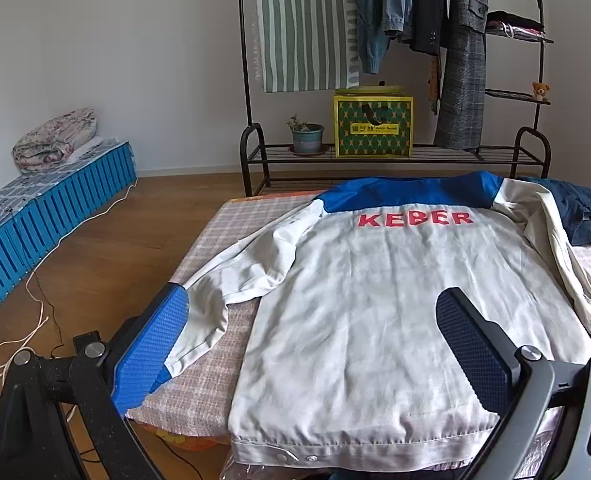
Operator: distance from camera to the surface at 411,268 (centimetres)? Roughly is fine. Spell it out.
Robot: fifty-one centimetres
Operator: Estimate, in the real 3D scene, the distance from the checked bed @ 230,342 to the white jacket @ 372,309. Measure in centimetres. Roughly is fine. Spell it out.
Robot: twenty-three centimetres
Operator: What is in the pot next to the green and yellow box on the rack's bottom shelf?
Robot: plant
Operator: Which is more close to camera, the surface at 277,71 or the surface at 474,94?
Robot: the surface at 474,94
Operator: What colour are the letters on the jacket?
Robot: The letters on the jacket are red.
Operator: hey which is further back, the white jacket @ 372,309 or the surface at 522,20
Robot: the surface at 522,20
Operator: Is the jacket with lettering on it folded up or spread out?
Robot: spread out flat
